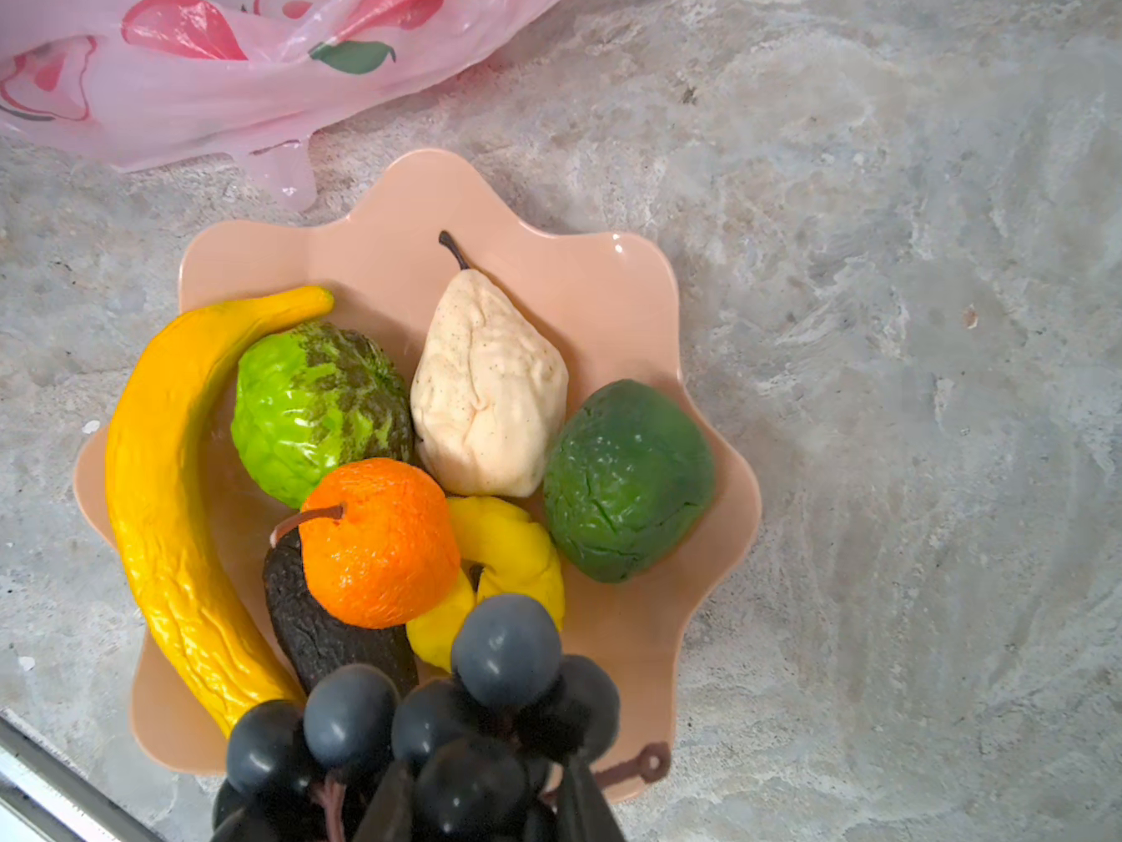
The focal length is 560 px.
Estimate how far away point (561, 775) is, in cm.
8.9
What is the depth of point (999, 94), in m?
0.293
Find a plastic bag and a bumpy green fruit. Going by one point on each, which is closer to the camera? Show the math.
Plastic bag: at (163, 47), depth: about 23.0 cm
Bumpy green fruit: at (319, 408), depth: about 20.6 cm
Compare the depths: 20.6 < 23.0
Closer: bumpy green fruit
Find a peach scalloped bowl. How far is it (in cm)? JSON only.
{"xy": [592, 287], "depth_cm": 23.5}
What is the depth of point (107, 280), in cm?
30.0
